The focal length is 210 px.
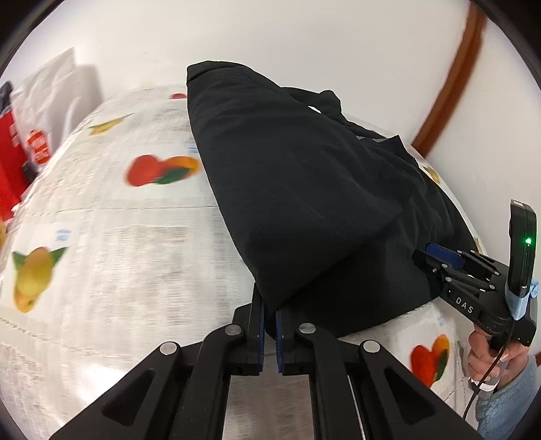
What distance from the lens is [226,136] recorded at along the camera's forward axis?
143 millimetres

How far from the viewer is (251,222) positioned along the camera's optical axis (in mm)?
110

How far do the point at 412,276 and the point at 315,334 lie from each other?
0.147m

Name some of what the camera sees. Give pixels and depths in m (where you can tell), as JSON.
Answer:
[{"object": "fruit-print cloth", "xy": [118, 244], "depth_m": 0.126}, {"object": "large black garment", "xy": [304, 190]}]

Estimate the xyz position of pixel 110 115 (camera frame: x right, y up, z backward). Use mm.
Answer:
(-262, 199, -230)

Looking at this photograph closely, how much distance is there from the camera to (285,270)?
0.104 metres

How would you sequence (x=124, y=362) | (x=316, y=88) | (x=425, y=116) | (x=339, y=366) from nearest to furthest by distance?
(x=339, y=366) < (x=124, y=362) < (x=316, y=88) < (x=425, y=116)

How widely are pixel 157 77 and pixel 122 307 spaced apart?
48.8cm

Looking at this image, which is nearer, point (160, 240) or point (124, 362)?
point (124, 362)

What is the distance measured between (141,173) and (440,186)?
0.626 m

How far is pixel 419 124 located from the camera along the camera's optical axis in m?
0.525

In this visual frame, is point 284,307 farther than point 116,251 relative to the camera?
No

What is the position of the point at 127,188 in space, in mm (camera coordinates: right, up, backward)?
(-130, 43, -159)

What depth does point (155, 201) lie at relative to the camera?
15.8cm

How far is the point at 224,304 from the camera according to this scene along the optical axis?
12.3 centimetres

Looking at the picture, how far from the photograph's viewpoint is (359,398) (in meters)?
0.051

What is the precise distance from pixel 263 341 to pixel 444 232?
0.974 ft

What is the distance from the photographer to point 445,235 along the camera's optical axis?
8.48 inches
